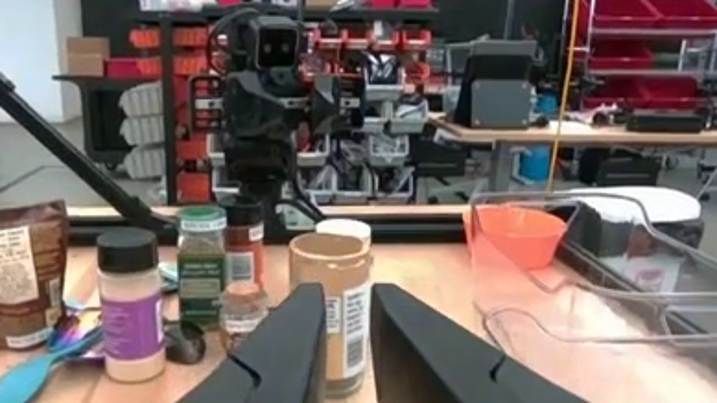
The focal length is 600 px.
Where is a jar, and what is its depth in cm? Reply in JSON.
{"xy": [128, 276], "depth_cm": 42.8}
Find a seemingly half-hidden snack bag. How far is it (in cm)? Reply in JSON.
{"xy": [17, 234], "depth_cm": 47.3}
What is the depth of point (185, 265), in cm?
51.1
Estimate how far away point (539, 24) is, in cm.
470.3
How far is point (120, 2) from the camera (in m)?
4.458
